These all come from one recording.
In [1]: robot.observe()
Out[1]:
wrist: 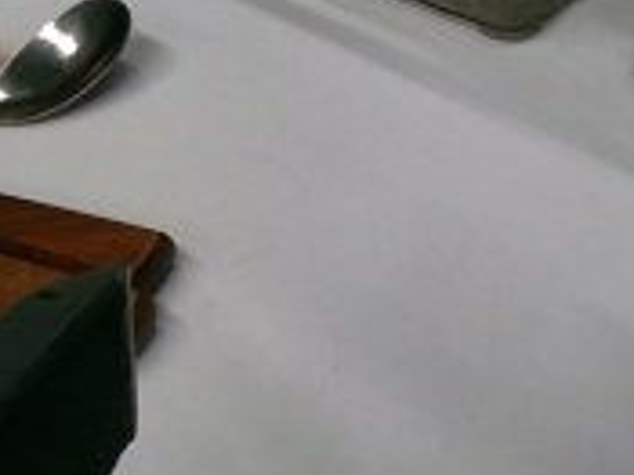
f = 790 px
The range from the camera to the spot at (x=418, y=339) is 16.0 cm.
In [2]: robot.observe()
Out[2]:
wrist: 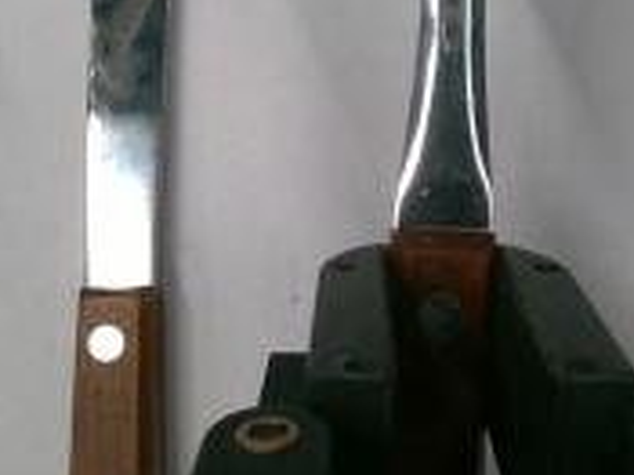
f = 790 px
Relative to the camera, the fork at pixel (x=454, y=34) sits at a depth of 9.2 cm.
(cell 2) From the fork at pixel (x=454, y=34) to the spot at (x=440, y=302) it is 3.1 cm.
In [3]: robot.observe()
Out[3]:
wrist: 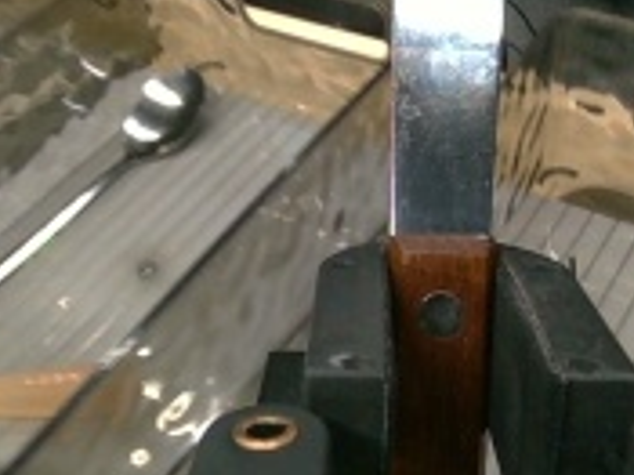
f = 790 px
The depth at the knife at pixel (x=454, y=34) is 8.6 cm.
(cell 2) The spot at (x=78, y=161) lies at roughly 14.4 cm from the camera.
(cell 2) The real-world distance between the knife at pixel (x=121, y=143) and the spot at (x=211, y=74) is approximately 2.0 cm.
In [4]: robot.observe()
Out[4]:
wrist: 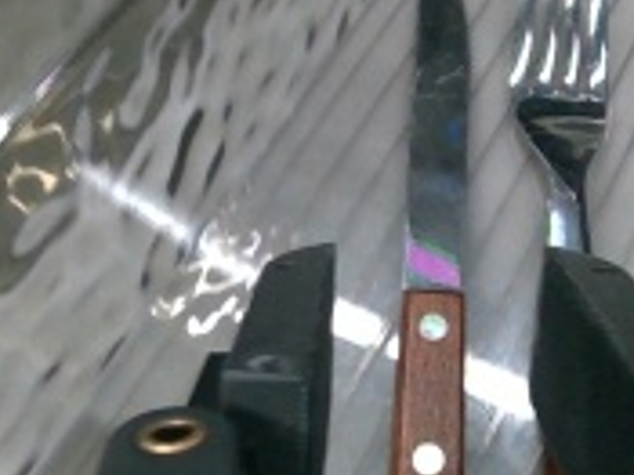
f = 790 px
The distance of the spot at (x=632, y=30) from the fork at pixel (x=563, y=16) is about 1.8 cm.
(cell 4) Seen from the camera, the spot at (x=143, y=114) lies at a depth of 14.3 cm.
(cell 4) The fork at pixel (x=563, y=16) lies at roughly 20.6 cm from the camera.
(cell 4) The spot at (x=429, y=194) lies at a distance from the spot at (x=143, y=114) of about 6.7 cm.
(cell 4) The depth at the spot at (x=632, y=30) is 20.3 cm.
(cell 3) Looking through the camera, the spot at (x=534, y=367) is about 7.5 cm away.
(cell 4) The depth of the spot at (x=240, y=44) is 16.2 cm.
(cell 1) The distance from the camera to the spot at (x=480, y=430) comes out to 14.4 cm.
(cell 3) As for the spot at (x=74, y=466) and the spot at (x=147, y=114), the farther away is the spot at (x=147, y=114).
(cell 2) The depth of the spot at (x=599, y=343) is 7.5 cm.
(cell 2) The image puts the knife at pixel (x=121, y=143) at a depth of 14.2 cm.
